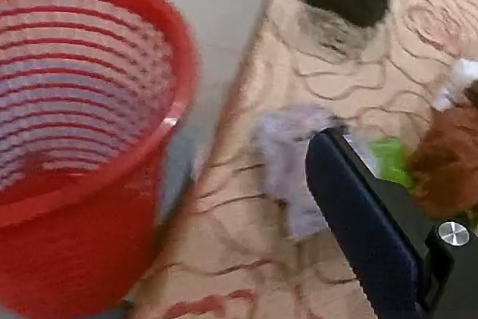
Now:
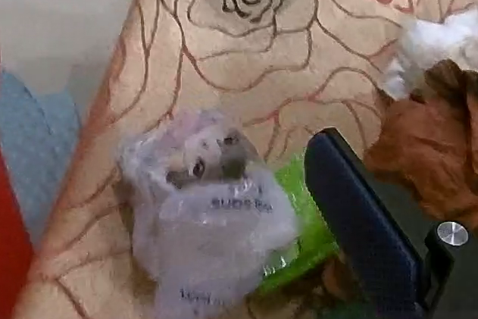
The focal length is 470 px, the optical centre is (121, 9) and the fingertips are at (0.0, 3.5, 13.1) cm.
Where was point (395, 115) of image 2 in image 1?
[441, 114]
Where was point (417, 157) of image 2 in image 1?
[455, 137]
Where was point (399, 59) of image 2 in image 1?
[447, 86]
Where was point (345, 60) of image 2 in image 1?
[408, 86]
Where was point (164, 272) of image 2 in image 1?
[292, 198]
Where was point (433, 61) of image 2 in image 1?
[469, 82]
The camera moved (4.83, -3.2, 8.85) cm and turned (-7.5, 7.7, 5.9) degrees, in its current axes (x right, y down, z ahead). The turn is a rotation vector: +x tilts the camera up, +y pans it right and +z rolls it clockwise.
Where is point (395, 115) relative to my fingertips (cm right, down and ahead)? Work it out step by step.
Match in image 1: (441, 114)
Lens distortion: significant, but it mostly cancels in the depth
Without the rotation = (441, 114) rotated by (7.5, -7.7, -5.9) degrees = (357, 18)
Shift in y = 18 - 115 = -97 px
Pixels from centre = 18 - 9 = 9 px
Depth = (focal length · move down - pixels from centre · move ahead) / shift = (470 · (-3.2) - 9 · 8.85) / (-97) = (-1504 - 79.65) / (-97) = -1583.65 / (-97) = 16.3 cm
Right of the camera ≈ 11.0 cm
Down from the camera ≈ 4.3 cm
Offset = (right, down, depth) - fingertips = (11.0, 4.3, 16.3) - (0.0, 3.5, 13.1) = (11.0, 0.8, 3.2) cm
Is that point where the fingertips would close? no
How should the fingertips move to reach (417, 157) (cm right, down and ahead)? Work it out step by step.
Match in image 1: (455, 137)
Lens distortion: significant, but it mostly cancels in the depth
Without the rotation = (455, 137) rotated by (7.5, -7.7, -5.9) degrees = (369, 37)
Shift in y = 37 - 157 = -120 px
Pixels from centre = 37 - 9 = 28 px
Depth = (focal length · move down - pixels from centre · move ahead) / shift = (470 · (-3.2) - 28 · 8.85) / (-120) = (-1504 - 247.8) / (-120) = -1751.8 / (-120) = 14.6 cm
Right of the camera ≈ 11.2 cm
Down from the camera ≈ 5.6 cm
Offset = (right, down, depth) - fingertips = (11.2, 5.6, 14.6) - (0.0, 3.5, 13.1) = (11.2, 2.1, 1.5) cm
Is that point where the fingertips would close? no
